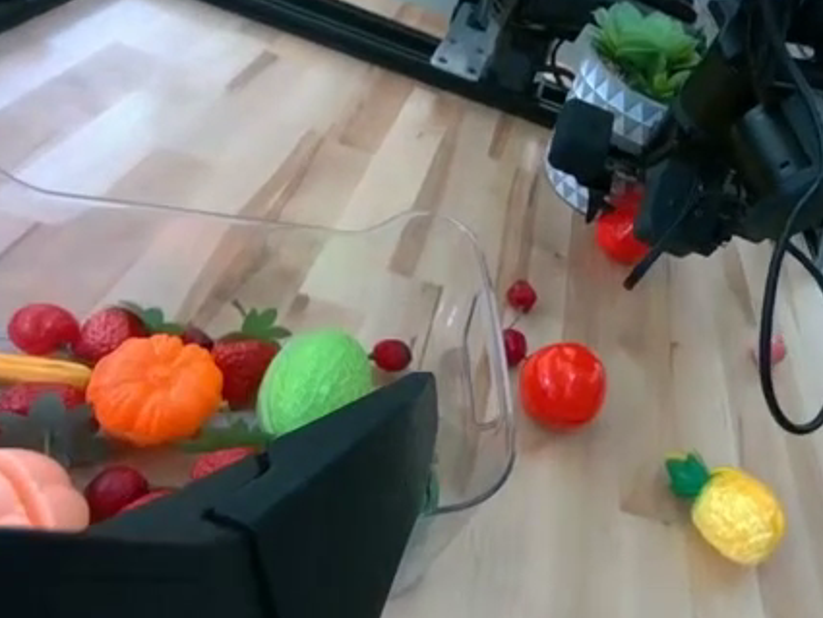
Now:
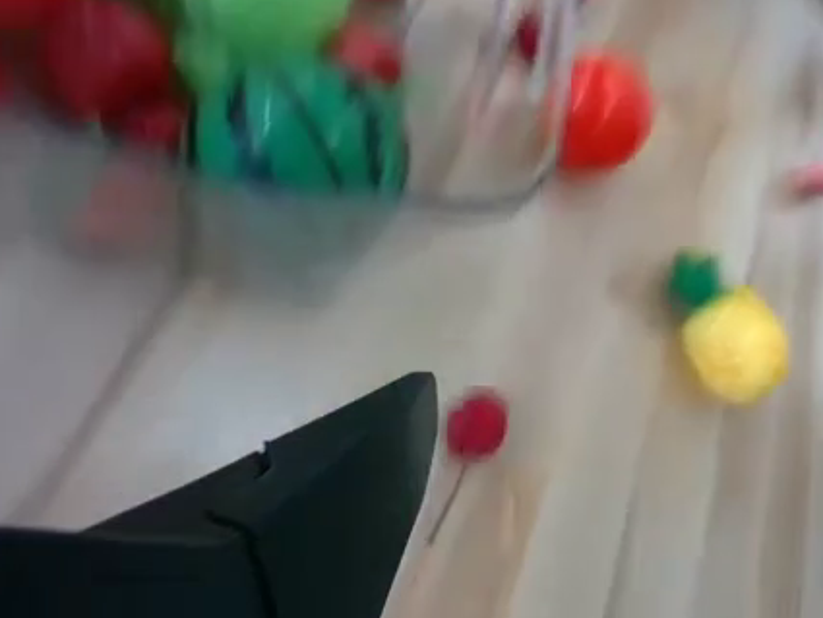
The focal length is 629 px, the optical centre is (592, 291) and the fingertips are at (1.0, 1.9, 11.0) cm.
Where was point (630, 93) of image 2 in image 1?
[583, 367]
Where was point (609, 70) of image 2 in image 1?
[564, 356]
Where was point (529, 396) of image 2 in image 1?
[582, 617]
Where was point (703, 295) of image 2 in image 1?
[698, 485]
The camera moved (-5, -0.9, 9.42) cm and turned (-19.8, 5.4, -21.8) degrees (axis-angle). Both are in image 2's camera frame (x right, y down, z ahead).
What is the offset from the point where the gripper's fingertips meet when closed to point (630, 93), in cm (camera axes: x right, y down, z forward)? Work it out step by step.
Same point in image 1: (583, 367)
Lens distortion: small
With the camera's turn undone = (583, 367) rotated by (19.8, -5.4, 21.8) degrees = (537, 131)
Parallax in x = 537 - 630 = -93 px
Pixels from centre = 537 - 592 = -55 px
Depth = (focal length × move right - pixels from centre × move ahead) / parallax = (629 × (-5) - (-55) × 9.42) / (-93) = (-3145 - (-518.1)) / (-93) = -2626.9 / (-93) = 28.2 cm
Right of the camera = (x - centre x) × depth / focal length = (630 - 592) × 28.2 / 629 = 1.7 cm
Down from the camera = (y - centre y) × depth / focal length = (93 - 291) × 28.2 / 629 = -8.9 cm
From the fingertips = (right, down, depth) - fingertips = (1.7, -8.9, 28.2) - (1.0, 1.9, 11.0) = (0.7, -10.8, 17.2) cm
Would closing now pinch that exact spot? no
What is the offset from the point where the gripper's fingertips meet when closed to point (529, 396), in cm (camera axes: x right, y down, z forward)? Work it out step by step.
Same point in image 1: (582, 617)
Lens distortion: small
With the camera's turn undone = (582, 617) rotated by (19.8, -5.4, 21.8) degrees = (456, 347)
Parallax in x = 456 - 529 = -73 px
Pixels from centre = 456 - 592 = -136 px
Depth = (focal length × move right - pixels from centre × move ahead) / parallax = (629 × (-5) - (-136) × 9.42) / (-73) = (-3145 - (-1281.12)) / (-73) = -1863.88 / (-73) = 25.5 cm
Right of the camera = (x - centre x) × depth / focal length = (529 - 592) × 25.5 / 629 = -2.6 cm
Down from the camera = (y - centre y) × depth / focal length = (396 - 291) × 25.5 / 629 = 4.3 cm
From the fingertips = (right, down, depth) - fingertips = (-2.6, 4.3, 25.5) - (1.0, 1.9, 11.0) = (-3.6, 2.4, 14.5) cm
Would closing now pinch that exact spot? no
